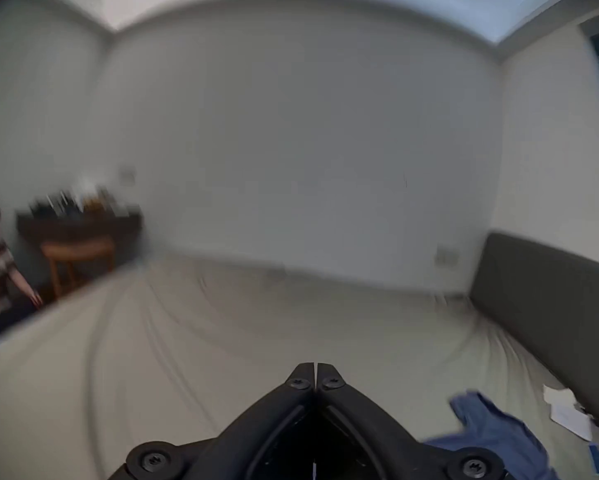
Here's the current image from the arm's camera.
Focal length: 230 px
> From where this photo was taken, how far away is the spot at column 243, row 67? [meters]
I'd say 1.183 meters.
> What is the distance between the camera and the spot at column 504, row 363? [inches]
It's roughly 22.3 inches from the lens.
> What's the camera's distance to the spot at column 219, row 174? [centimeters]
About 129.2 centimeters.
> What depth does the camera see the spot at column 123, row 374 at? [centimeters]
Estimated at 39.6 centimeters.
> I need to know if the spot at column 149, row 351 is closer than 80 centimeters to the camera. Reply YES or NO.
YES.
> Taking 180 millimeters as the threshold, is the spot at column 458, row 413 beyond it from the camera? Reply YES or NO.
YES.
